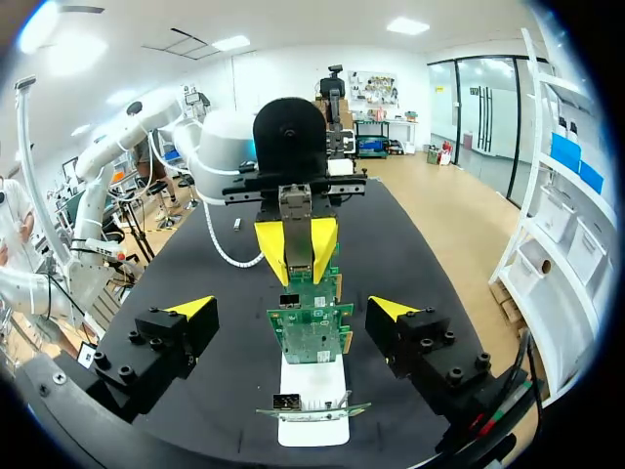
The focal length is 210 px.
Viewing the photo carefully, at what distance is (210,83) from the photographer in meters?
3.138

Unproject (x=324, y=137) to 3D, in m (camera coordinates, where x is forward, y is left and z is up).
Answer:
(0.176, -0.023, 0.083)

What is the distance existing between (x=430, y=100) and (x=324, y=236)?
5.032m

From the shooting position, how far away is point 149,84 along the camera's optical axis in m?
2.931

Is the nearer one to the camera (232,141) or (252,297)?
(232,141)

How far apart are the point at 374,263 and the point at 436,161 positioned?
3874 millimetres

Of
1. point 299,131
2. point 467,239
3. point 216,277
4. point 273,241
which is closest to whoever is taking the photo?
point 273,241

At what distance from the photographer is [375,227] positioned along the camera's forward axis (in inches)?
18.61

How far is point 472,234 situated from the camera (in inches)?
57.17

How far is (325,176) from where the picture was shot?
0.191 m

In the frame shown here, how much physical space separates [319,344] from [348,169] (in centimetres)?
221.1

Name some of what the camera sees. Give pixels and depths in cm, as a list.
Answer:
- green cards (312, 333): 16.1 cm
- module (295, 209): 9.0 cm

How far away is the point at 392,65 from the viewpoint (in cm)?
288.1

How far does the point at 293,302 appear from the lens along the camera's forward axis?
146 mm

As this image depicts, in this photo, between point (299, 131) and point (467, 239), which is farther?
point (467, 239)

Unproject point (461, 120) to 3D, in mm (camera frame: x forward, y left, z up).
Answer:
(2664, -3143, 2084)

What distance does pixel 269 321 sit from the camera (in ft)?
0.962

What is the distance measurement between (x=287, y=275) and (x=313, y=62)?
13.945 feet
